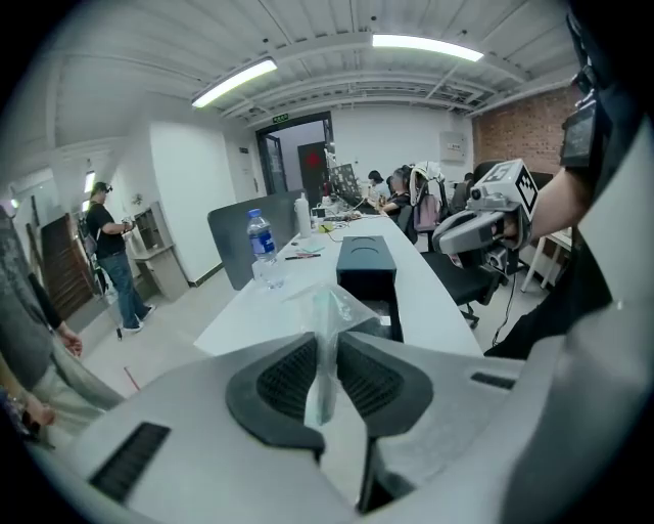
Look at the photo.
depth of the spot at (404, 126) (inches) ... 98
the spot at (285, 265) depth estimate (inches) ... 22
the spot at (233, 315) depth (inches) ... 14
